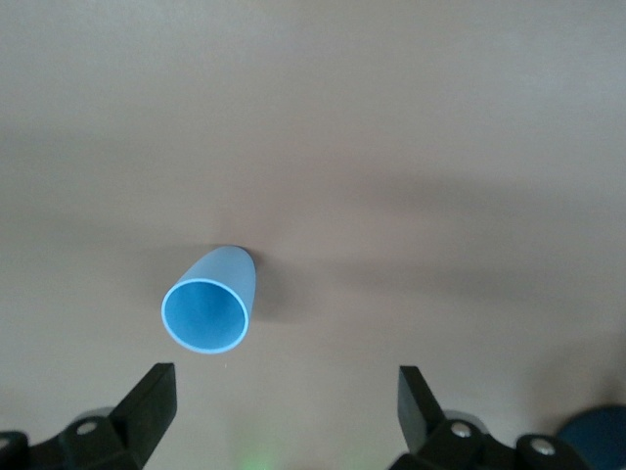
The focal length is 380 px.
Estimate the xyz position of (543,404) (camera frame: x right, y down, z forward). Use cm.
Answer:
(30.6, 22.6, 50.3)

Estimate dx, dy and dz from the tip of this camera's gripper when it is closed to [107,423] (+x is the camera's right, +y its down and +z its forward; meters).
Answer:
(-0.050, -0.005, -0.055)

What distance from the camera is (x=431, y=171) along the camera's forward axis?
0.392 m

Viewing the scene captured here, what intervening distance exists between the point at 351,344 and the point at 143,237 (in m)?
0.277

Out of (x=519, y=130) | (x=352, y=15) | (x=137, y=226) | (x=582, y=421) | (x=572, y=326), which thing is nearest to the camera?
(x=352, y=15)

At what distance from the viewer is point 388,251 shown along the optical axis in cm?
42.5

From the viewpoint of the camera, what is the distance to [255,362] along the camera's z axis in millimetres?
485

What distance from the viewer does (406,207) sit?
1.333 ft

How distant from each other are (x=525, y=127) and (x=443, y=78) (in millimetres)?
98

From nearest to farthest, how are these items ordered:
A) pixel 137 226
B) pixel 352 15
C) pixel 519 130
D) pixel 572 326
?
pixel 352 15 → pixel 519 130 → pixel 137 226 → pixel 572 326

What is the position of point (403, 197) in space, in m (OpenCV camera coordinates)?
(0.094, -0.042, 0.402)

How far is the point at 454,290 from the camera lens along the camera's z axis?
44.2 cm

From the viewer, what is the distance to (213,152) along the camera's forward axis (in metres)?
0.388

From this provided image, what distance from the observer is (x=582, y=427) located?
1.601ft

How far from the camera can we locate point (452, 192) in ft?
1.311

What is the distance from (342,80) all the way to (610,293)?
0.395m

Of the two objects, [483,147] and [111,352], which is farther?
[111,352]

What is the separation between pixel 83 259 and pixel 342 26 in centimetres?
37.8

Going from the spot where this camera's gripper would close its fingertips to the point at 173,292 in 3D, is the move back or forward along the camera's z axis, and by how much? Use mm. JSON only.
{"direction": "forward", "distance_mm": 175}

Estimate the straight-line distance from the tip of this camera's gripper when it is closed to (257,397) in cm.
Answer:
38.1

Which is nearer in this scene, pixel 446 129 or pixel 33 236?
pixel 446 129

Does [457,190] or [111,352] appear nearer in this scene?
[457,190]

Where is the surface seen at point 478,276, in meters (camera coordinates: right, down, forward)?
(0.188, 0.046, 0.435)

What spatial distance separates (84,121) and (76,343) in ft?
0.919

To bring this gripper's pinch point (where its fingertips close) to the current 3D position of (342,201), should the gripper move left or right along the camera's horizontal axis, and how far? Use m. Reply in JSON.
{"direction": "right", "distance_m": 0.040}

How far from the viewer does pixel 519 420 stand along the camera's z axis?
0.514 meters

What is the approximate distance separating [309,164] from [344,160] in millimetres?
37
